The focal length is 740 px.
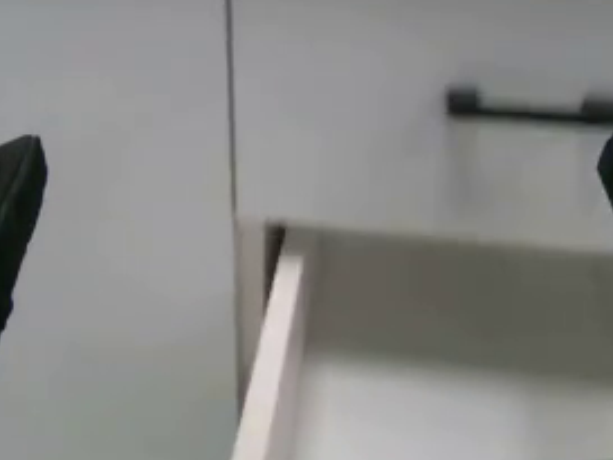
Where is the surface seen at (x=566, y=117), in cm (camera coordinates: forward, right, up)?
(43.3, 15.1, 6.6)

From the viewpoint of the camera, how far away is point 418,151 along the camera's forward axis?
461 mm

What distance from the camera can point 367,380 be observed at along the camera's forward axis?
0.555m

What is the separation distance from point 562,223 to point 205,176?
0.230 meters

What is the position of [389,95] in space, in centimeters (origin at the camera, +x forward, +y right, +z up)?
(44.6, 4.9, 8.2)

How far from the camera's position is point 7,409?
611mm

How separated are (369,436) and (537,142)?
0.257m

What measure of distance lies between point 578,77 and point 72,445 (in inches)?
18.93

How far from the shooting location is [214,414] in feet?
1.908

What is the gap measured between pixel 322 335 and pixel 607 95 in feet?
0.864

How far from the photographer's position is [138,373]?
0.573 meters

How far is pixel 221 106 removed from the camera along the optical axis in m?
0.460

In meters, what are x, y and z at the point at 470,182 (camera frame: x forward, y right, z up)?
(0.466, 0.102, 0.030)

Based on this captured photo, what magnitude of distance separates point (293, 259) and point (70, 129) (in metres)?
0.173

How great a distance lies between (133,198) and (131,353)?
0.433 feet

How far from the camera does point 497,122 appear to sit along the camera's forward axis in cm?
44.0

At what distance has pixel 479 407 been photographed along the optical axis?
0.545m

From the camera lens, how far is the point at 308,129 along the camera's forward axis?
1.517ft
